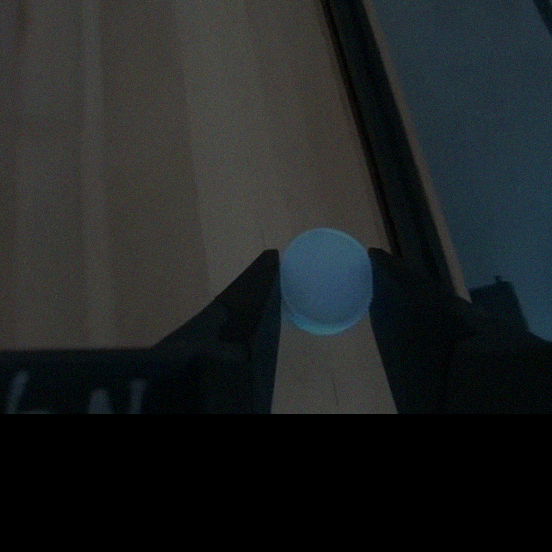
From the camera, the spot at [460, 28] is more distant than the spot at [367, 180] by 115.0 centimeters.
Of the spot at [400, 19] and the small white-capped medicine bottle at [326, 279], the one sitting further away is the spot at [400, 19].
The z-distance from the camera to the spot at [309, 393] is 17.9 centimeters.
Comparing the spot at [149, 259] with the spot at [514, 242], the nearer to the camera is the spot at [149, 259].
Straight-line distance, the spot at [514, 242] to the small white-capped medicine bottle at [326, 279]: 124.6 centimeters.
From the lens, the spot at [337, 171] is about 21.8 centimeters away.
